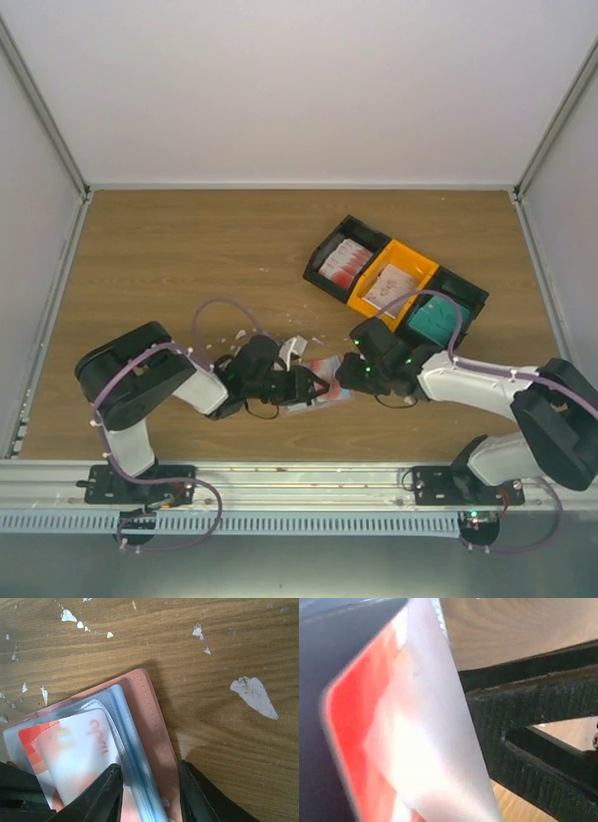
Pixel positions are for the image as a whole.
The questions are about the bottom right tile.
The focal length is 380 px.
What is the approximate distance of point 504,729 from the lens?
9.5cm

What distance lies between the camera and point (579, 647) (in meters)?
0.130

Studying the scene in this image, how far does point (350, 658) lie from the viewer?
8.4 cm

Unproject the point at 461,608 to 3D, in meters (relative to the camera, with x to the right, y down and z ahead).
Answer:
(0.005, -0.038, 0.146)

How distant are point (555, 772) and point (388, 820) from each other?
0.144 ft

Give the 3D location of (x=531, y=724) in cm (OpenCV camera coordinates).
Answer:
(2.0, 0.4, 9.3)

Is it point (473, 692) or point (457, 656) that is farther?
point (457, 656)

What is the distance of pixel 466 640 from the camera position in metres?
0.149

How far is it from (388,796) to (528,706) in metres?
0.039

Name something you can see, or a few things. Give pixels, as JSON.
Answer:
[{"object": "red-and-white credit card", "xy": [373, 721]}]

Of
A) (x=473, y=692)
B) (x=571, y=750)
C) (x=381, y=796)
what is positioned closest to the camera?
(x=381, y=796)

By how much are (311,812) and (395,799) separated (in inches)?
0.71

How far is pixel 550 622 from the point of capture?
0.264m

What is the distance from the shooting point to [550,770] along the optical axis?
96 millimetres

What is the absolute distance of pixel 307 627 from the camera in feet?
0.248

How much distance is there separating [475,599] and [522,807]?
116 mm

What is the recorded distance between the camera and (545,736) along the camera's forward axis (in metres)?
0.140

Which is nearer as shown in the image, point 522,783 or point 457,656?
point 522,783
